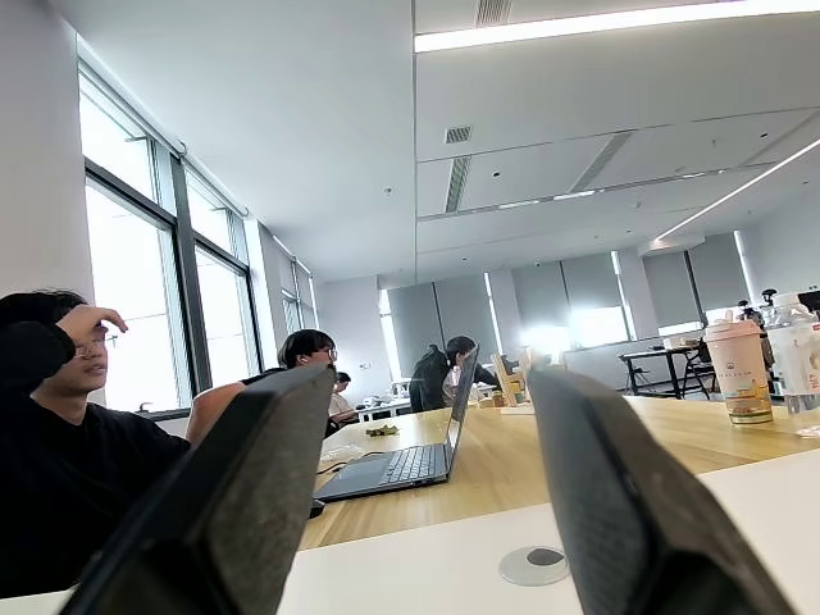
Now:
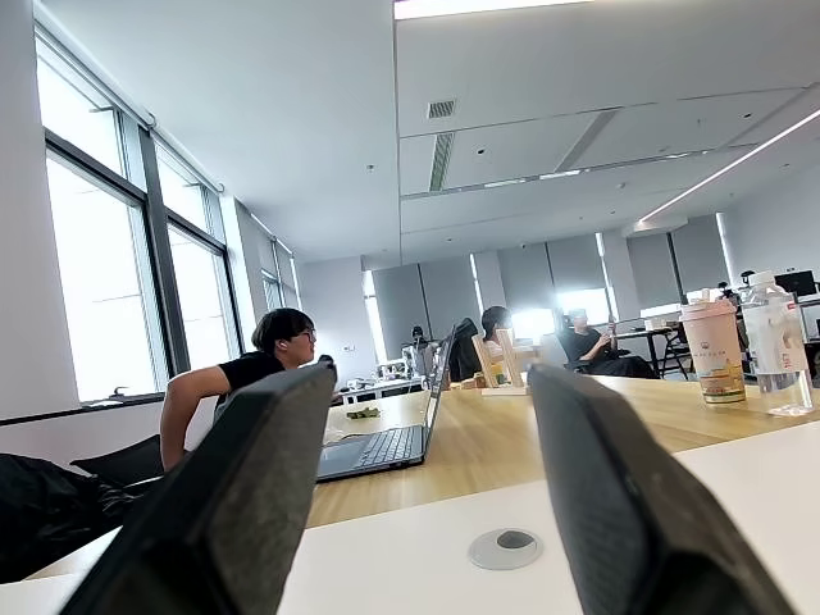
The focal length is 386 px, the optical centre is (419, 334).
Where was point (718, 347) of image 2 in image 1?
[743, 368]
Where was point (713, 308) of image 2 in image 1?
[737, 328]
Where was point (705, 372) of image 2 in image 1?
[730, 392]
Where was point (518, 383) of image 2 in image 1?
hidden
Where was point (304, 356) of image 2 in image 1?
hidden
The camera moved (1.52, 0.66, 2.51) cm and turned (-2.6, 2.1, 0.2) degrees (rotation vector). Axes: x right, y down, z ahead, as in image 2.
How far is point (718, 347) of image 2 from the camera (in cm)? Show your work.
Same point in image 1: (743, 368)
Lens distortion: small
Without the rotation = (743, 368) rotated by (2.6, -2.1, -0.2) degrees = (719, 349)
Disparity in y = 349 − 347 = 2 px, too small to triangulate
Depth ≈ 57.2 cm
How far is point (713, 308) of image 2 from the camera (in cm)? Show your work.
Same point in image 1: (737, 328)
Lens distortion: small
Without the rotation = (737, 328) rotated by (2.6, -2.1, -0.2) degrees = (714, 310)
Disparity in y = 310 − 308 = 2 px, too small to triangulate
Depth ≈ 56.6 cm
